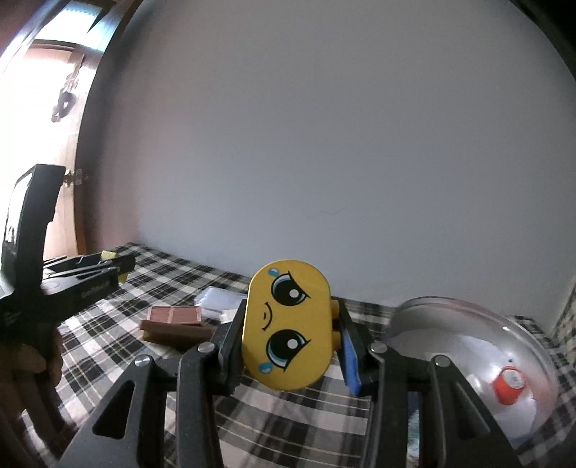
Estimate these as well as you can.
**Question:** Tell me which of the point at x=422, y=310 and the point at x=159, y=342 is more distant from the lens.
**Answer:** point at x=422, y=310

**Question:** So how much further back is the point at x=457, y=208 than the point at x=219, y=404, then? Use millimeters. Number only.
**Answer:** 148

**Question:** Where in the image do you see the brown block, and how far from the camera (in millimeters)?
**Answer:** x=178, y=319, 232 mm

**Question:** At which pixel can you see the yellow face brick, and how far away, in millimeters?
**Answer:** x=286, y=329, 85 mm

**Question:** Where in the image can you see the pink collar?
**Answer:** No pink collar in view.

